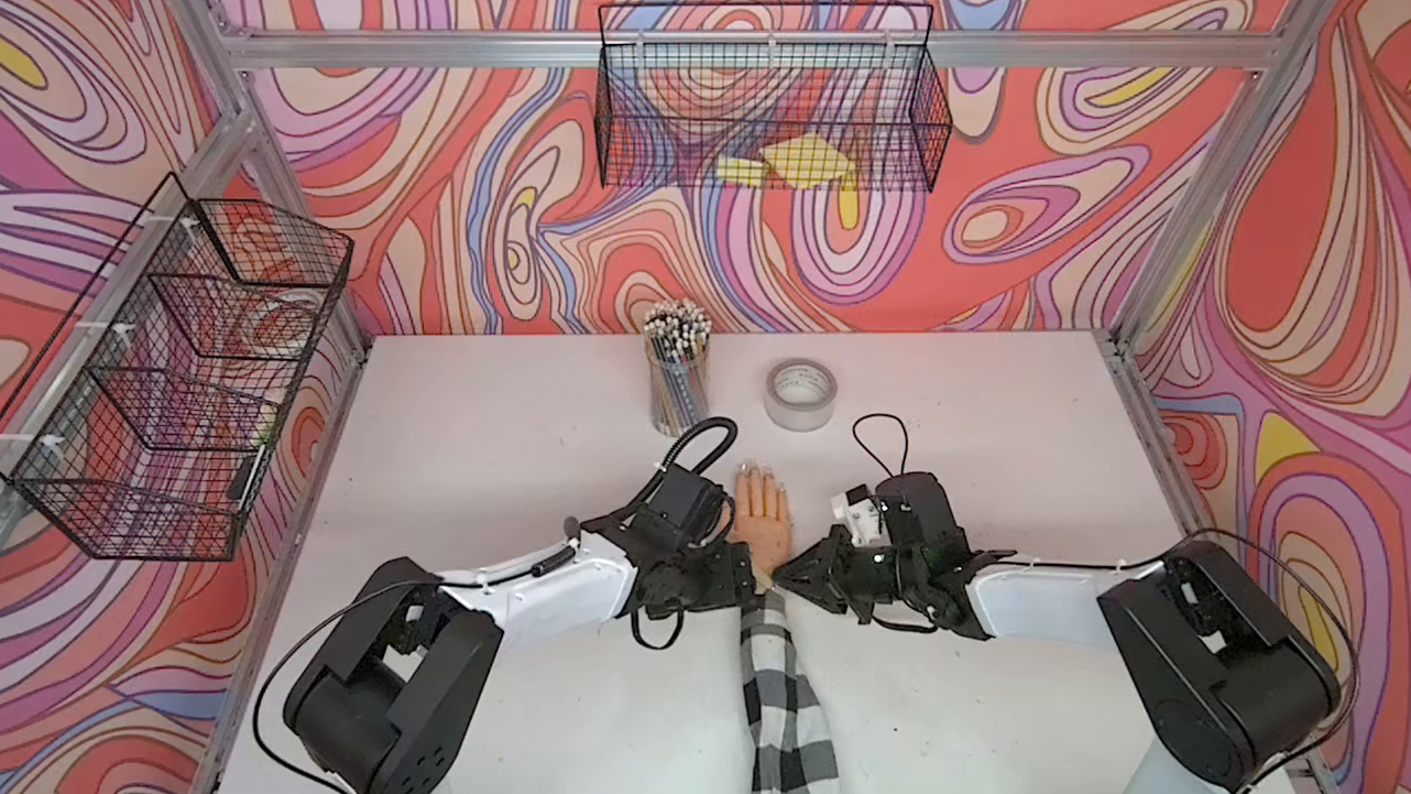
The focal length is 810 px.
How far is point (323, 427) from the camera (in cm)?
117.8
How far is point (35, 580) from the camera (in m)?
0.682
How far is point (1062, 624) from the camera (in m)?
0.607
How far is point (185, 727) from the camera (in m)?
0.858
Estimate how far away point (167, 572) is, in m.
0.850
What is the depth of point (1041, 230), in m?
1.142
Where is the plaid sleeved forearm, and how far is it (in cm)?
(797, 792), 78.4 cm
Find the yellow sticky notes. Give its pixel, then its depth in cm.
(809, 162), 93.3 cm
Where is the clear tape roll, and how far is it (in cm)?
(798, 393), 115.1 cm
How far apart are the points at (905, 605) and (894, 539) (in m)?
0.065
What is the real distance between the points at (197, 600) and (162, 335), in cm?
30.1
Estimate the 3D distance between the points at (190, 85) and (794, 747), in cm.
95.4
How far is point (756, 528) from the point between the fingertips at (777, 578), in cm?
9.1
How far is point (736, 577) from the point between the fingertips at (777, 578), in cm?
9.2
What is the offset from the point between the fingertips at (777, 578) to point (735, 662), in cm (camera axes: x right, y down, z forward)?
-4.9, 8.7, -2.8
